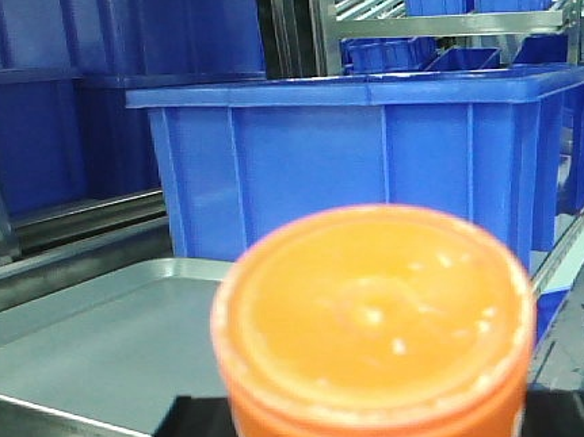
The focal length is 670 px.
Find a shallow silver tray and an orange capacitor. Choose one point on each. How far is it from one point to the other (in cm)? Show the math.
Shallow silver tray: pixel (77, 345), depth ≈ 47.7 cm
Orange capacitor: pixel (371, 318), depth ≈ 9.1 cm
Offset across the image ≈ 21.6 cm
Depth offset = 47.7 − 9.1 = 38.6 cm
Total distance = √(offset across the image² + depth offset²) = √(21.6² + 38.6²) = 44.2 cm
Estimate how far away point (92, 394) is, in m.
0.407
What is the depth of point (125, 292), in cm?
57.2
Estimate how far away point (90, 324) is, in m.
0.513
